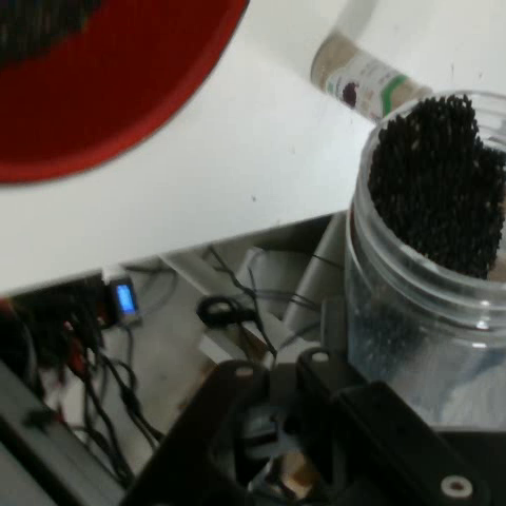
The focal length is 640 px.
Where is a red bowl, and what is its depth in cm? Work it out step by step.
Position in the image: (78, 104)
Opposite edges: (83, 31), (151, 132)
Size in the image = √((151 - 83)² + (132 - 31)²) = 122 px
True size ≈ 4.6 cm
Distance = focal length · true size / size in the image = 640 · 4.6 / 122 = 24.1 cm
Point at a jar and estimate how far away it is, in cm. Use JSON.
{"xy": [462, 345], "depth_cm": 15.1}
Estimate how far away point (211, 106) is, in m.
0.37
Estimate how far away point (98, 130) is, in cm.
23.8
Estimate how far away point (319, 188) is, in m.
0.53
